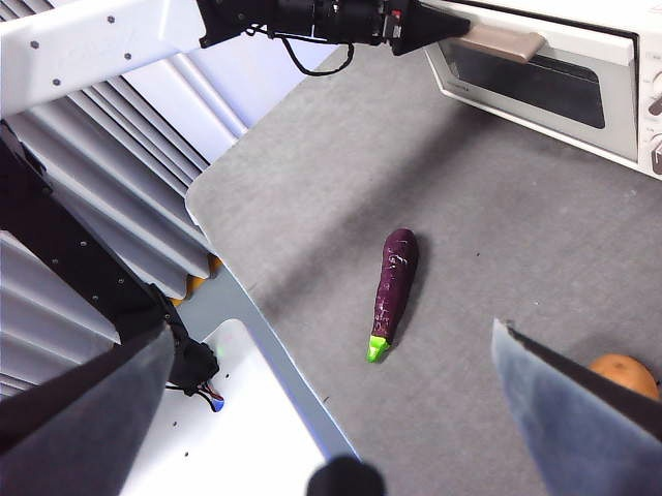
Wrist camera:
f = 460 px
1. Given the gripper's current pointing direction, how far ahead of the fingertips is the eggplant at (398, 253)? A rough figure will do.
Around 40 cm.
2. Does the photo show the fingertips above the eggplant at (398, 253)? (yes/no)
No.
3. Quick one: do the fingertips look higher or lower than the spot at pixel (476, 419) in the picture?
Higher.
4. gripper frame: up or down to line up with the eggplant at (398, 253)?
Down.
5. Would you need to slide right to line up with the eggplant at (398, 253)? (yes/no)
Yes.
